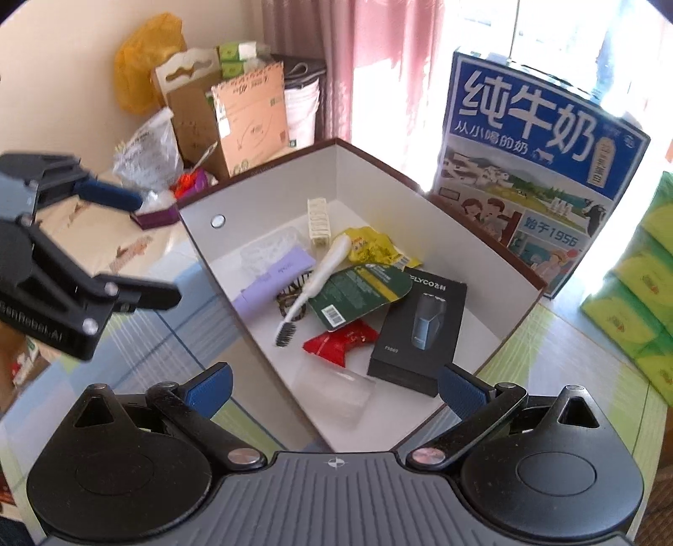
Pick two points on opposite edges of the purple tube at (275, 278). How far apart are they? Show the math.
Physical size ≈ 10.5 cm
Edges: (236, 311), (307, 253)
Size in the image = √((307 - 236)² + (311 - 253)²) = 92 px
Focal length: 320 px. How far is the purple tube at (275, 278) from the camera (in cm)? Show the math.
Depth = focal length × physical size / size in the image = 320 × 10.5 / 92 = 36.5 cm
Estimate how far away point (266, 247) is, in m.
0.41
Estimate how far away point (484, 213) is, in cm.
34.0
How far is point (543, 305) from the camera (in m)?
0.37
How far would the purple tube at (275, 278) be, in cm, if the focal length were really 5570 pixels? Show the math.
Depth = focal length × physical size / size in the image = 5570 × 10.5 / 92 = 635.7 cm
